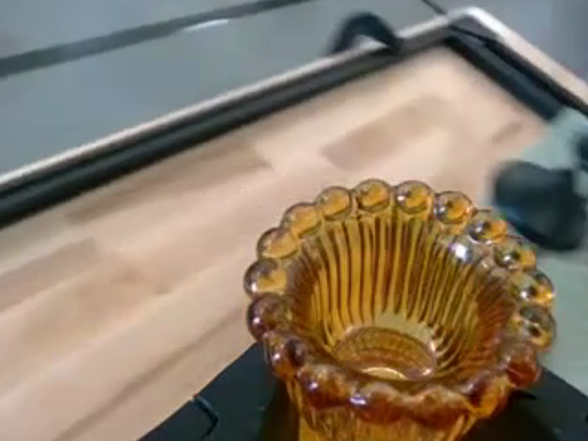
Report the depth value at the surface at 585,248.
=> It's 339mm away.
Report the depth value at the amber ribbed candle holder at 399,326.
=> It's 100mm away.
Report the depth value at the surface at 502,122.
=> It's 697mm away.
